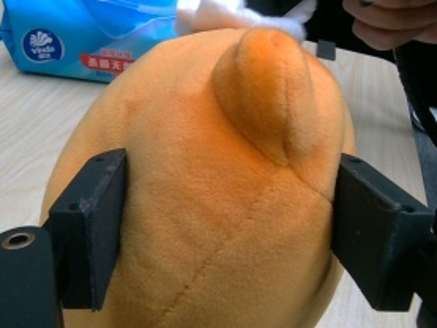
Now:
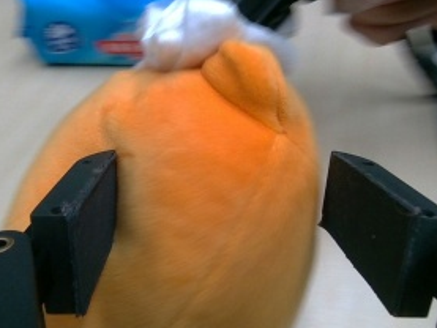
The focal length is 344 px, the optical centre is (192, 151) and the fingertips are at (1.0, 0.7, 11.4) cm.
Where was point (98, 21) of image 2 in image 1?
[83, 33]
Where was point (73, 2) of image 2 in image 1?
[59, 11]
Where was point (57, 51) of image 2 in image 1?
[35, 59]
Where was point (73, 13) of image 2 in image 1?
[58, 22]
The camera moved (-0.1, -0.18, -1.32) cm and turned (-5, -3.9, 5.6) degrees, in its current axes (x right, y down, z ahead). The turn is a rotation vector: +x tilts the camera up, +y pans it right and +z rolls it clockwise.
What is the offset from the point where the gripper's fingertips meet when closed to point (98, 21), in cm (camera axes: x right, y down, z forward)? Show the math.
Same point in image 1: (83, 33)
Lens distortion: small
With the camera's turn undone = (83, 33) rotated by (5, 3.9, -5.6) degrees = (93, 12)
Parallax in y = 12 - 21 = -9 px, too small to triangulate
Estimated depth: about 28.0 cm
Right of the camera = (x - centre x) * depth / focal length = (98 - 192) * 28.0 / 344 = -7.7 cm
Down from the camera = (y - centre y) * depth / focal length = (21 - 151) * 28.0 / 344 = -10.6 cm
Offset = (right, down, depth) - fingertips = (-7.7, -10.6, 28.0) - (1.0, 0.7, 11.4) = (-8.7, -11.3, 16.6) cm
Between the fingers? no
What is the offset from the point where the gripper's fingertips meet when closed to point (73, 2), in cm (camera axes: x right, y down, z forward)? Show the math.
Same point in image 1: (59, 11)
Lens distortion: small
With the camera's turn undone = (59, 11) rotated by (5, 3.9, -5.6) degrees = (66, -8)
Parallax in y = -8 - 2 = -10 px
Pixels from centre = -8 - 151 = -159 px
Depth = (focal length * move down - pixels from centre * move ahead) / parallax = (344 * (-0.18) - (-159) * (-1.32)) / (-10) = (-61.92 - 209.88) / (-10) = -271.8 / (-10) = 27.2 cm
Right of the camera = (x - centre x) * depth / focal length = (73 - 192) * 27.2 / 344 = -9.4 cm
Down from the camera = (y - centre y) * depth / focal length = (2 - 151) * 27.2 / 344 = -11.8 cm
Offset = (right, down, depth) - fingertips = (-9.4, -11.8, 27.2) - (1.0, 0.7, 11.4) = (-10.4, -12.5, 15.8) cm
Between the fingers? no
